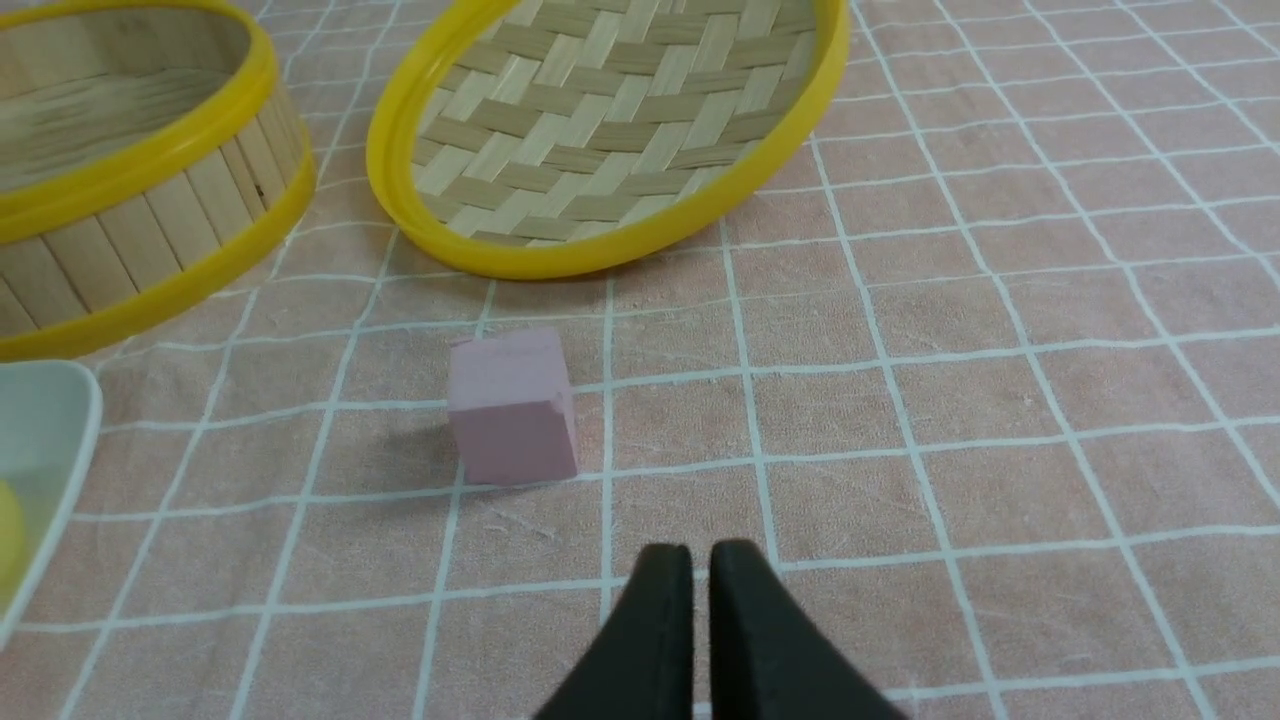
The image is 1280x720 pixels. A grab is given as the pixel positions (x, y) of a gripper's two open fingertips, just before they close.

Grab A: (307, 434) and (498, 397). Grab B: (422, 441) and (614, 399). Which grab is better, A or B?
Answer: B

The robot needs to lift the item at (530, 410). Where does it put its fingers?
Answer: [[433, 440], [607, 415]]

